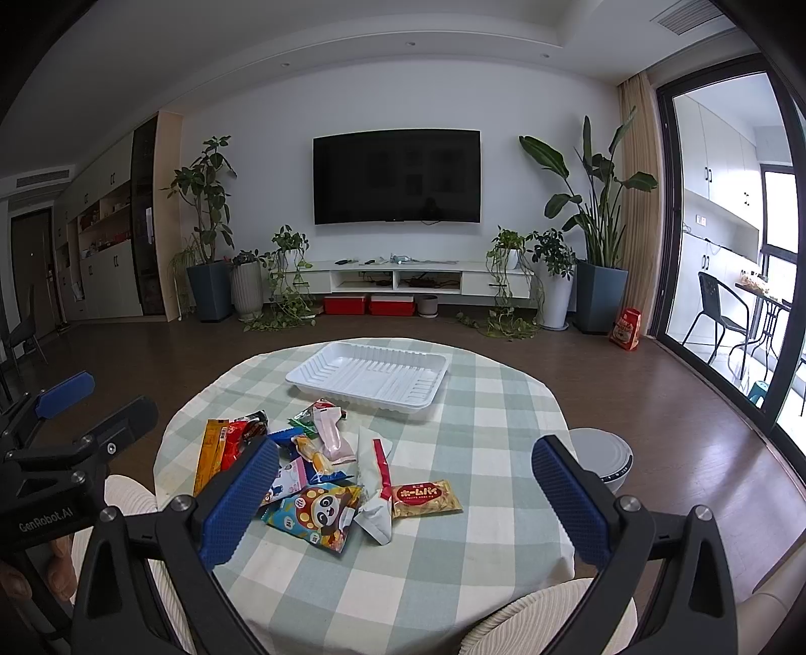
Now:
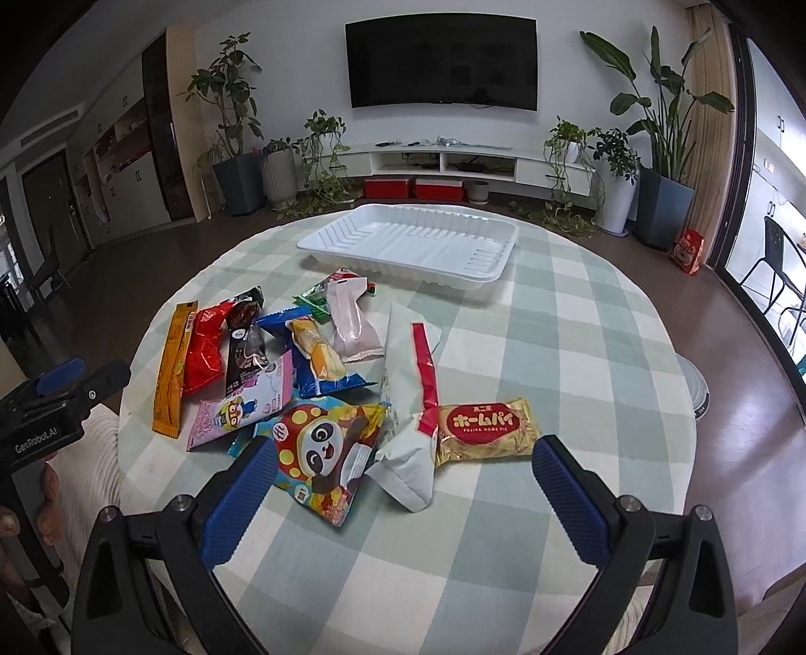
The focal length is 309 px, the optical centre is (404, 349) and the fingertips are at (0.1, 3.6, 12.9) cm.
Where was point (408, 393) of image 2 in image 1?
[373, 480]
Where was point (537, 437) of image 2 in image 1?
[454, 500]
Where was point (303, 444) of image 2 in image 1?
[315, 509]
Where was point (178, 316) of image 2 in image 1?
[211, 428]
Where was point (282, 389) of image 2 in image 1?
[299, 479]
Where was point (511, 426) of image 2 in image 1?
[435, 494]
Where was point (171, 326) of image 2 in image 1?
[205, 435]
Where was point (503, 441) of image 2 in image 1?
[431, 503]
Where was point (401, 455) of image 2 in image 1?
[372, 509]
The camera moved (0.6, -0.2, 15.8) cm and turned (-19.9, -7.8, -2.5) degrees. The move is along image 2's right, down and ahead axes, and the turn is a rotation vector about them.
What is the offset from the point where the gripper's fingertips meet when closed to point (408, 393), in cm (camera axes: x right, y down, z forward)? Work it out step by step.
In image 1: (373, 480)
Lens distortion: too large to triangulate
Depth by eye ≈ 20.5 cm
Right of the camera = (x − centre x) × depth / focal length = (408 − 404) × 20.5 / 309 = 0.3 cm
Down from the camera = (y − centre y) × depth / focal length = (393 − 349) × 20.5 / 309 = 2.9 cm
Offset = (right, down, depth) − fingertips = (0.3, 2.9, 20.5) − (0.1, 3.6, 12.9) = (0.2, -0.7, 7.6) cm
Would the fingertips close on that exact spot? no
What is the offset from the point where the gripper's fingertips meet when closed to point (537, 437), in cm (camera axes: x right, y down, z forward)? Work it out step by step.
In image 1: (454, 500)
Lens distortion: too large to triangulate
Depth by eye ≈ 19.5 cm
Right of the camera ≈ 9.2 cm
Down from the camera ≈ 6.1 cm
Offset = (right, down, depth) − fingertips = (9.2, 6.1, 19.5) − (0.1, 3.6, 12.9) = (9.1, 2.5, 6.6) cm
Would the fingertips close on that exact spot? no
